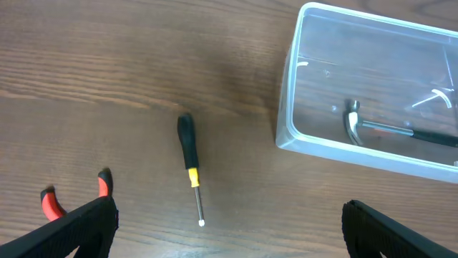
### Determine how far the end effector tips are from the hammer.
Approximately 0.316 m

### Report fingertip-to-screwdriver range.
Approximately 0.234 m

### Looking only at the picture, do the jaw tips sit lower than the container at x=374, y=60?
Yes

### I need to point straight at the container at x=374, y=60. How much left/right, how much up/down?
Right 0.235 m, up 0.008 m

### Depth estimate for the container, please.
Approximately 0.375 m

